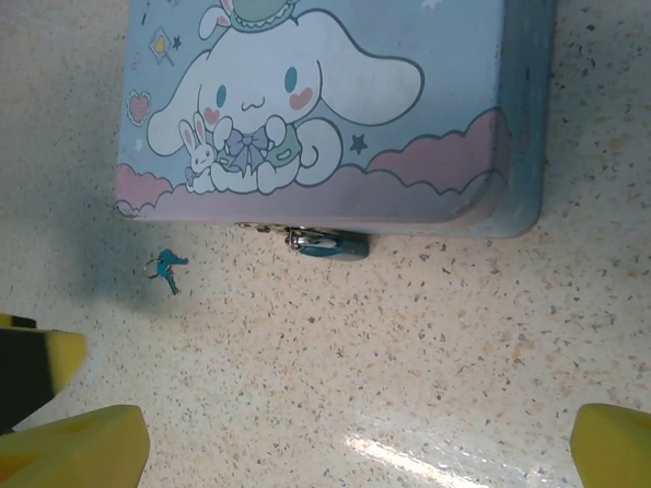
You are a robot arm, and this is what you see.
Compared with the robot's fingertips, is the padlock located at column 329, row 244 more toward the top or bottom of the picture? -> top
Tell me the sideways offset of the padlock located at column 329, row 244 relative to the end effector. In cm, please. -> 1.1 to the left
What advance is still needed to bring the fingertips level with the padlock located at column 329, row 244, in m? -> 0.097
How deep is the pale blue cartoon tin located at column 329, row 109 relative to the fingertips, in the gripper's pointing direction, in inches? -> 2.7
